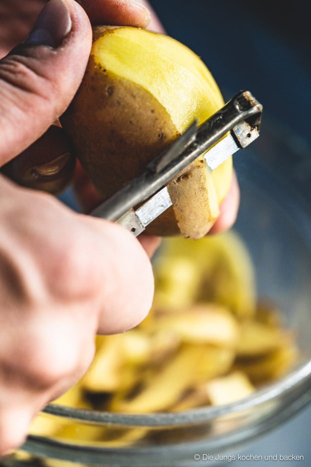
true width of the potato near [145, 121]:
0.053 metres
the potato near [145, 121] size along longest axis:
0.079 metres
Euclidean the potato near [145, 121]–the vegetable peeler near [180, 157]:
0.020 metres
